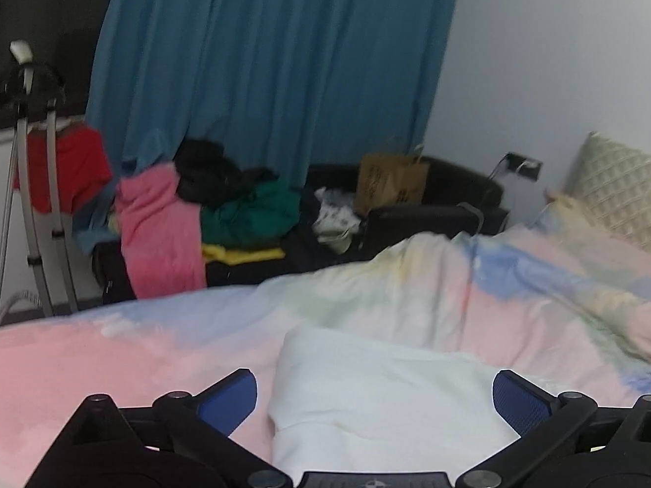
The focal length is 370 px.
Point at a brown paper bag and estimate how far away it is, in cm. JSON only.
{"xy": [390, 178], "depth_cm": 149.3}
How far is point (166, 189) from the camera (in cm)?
112.1
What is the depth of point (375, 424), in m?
0.436
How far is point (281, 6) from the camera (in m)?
1.174
